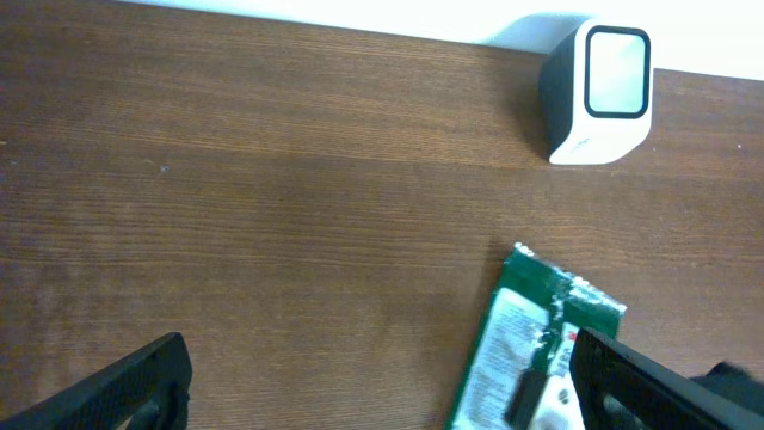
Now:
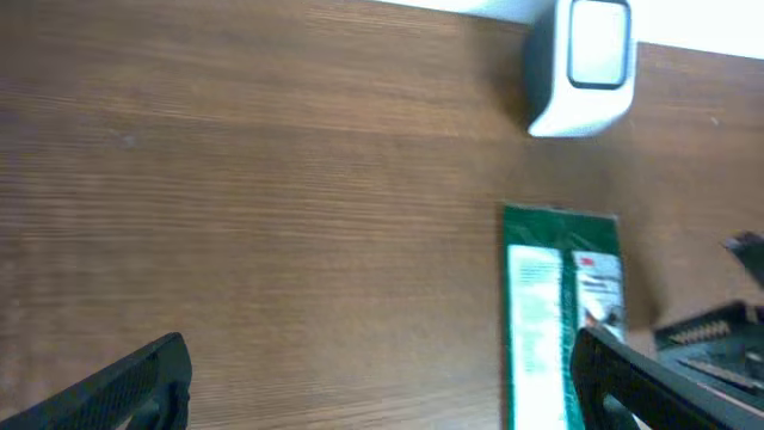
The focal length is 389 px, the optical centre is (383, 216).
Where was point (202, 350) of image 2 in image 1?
[227, 374]
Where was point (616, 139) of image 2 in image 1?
[637, 166]
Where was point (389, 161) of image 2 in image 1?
[411, 189]
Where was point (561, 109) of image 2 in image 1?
[580, 137]
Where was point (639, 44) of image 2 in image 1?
[657, 71]
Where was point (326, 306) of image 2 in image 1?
[348, 332]
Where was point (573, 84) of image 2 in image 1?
[592, 113]
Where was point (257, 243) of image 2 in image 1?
[282, 269]
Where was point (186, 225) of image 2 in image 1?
[215, 251]
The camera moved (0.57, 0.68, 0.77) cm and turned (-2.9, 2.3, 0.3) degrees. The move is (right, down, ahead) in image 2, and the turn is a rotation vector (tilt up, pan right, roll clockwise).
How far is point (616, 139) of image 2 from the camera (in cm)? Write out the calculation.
Same point in image 1: (637, 166)
Lens distortion: small
Corrected for the turn = (637, 166) rotated by (2.9, -2.3, -0.3) degrees = (617, 146)
Shift in y = 146 - 139 = 7 px, too small to triangulate
Depth ≈ 44.6 cm
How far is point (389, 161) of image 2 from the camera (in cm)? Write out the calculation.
Same point in image 1: (411, 189)
Lens distortion: small
Corrected for the turn = (411, 189) rotated by (2.9, -2.3, -0.3) degrees = (395, 169)
Shift in y = 169 - 161 = 8 px, too small to triangulate
Depth ≈ 37.2 cm
